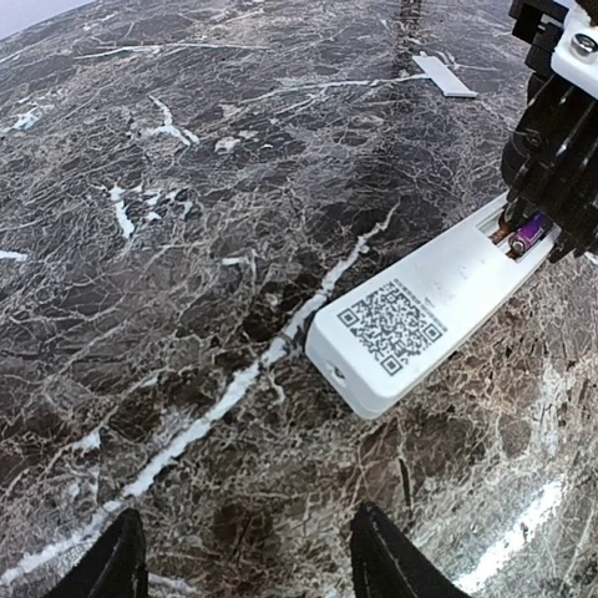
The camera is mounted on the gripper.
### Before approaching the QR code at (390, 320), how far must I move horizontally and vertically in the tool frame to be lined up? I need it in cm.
Right 4.6 cm, up 2.7 cm.

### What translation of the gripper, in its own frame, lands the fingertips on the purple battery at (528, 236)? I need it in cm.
Right 12.3 cm, up 4.9 cm, forward 9.2 cm.

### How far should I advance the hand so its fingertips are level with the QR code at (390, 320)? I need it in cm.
5.7 cm.

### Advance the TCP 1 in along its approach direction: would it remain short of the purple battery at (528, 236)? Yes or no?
Yes.

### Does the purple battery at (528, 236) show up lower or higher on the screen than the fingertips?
Higher.

